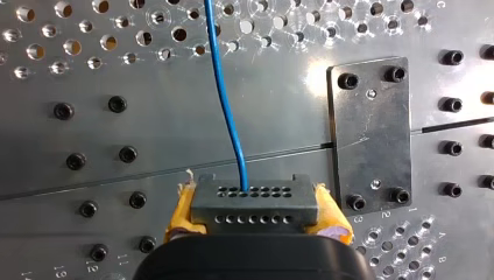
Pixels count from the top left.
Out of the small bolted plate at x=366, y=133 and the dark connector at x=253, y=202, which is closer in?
dark connector
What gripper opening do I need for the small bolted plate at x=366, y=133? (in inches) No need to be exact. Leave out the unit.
2
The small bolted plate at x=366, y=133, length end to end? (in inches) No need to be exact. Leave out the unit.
4
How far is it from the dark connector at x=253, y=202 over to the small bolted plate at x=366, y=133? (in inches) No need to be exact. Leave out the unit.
6
